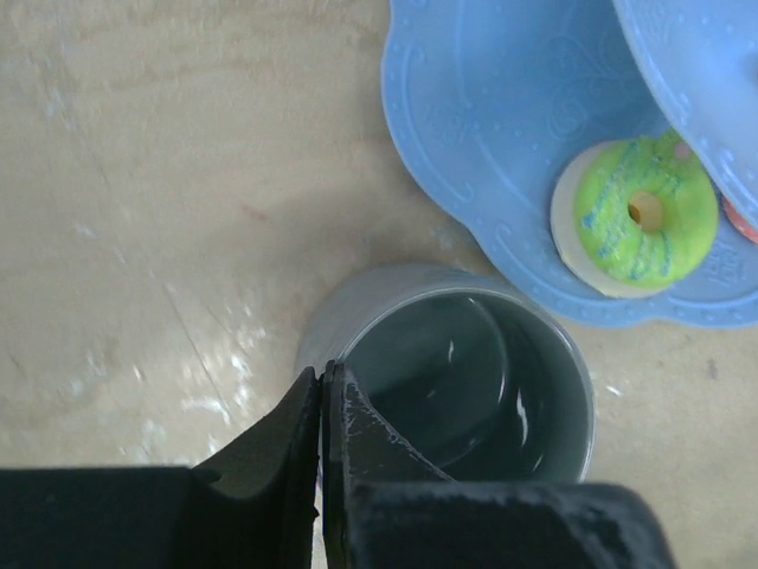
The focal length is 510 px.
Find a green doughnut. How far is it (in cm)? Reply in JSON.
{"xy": [643, 202], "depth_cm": 20.3}
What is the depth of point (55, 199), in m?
0.22
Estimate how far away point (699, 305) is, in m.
0.23
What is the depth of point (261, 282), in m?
0.23
